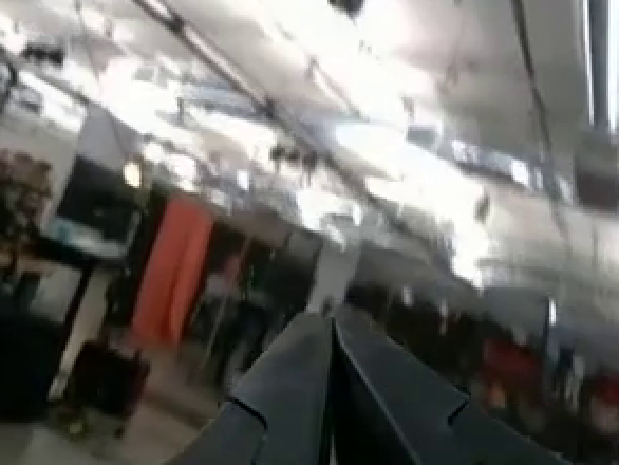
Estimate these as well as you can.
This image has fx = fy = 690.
7 meters: is the point at x=237, y=58 farther than that from the camera?
A) No
B) Yes
A) No

What's the depth to the point at x=524, y=461?
A) 0.06 meters
B) 0.12 meters
A) 0.06 meters

Find the distance between the point at x=497, y=436 and the camera.
A) 0.14 meters
B) 0.03 meters
C) 0.27 meters
D) 0.07 meters
D) 0.07 meters

For my depth test, please say which of the point at x=231, y=235 and the point at x=227, y=28 is the farther object.
A) the point at x=227, y=28
B) the point at x=231, y=235
B) the point at x=231, y=235

Report the depth value at the point at x=560, y=189.
A) 2.44 meters
B) 4.55 meters
B) 4.55 meters

